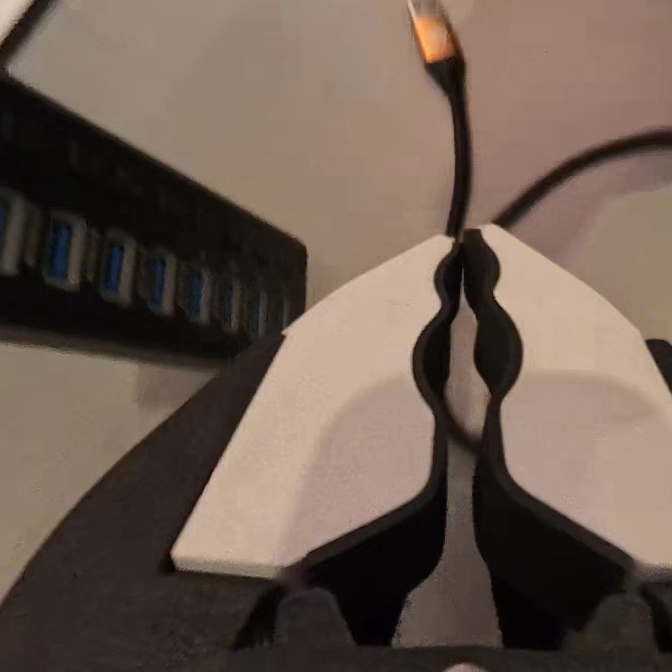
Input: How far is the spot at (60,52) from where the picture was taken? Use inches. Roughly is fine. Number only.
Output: 12
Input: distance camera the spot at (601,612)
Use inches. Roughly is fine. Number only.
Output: 2
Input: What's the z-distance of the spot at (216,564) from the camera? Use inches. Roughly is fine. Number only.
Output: 3
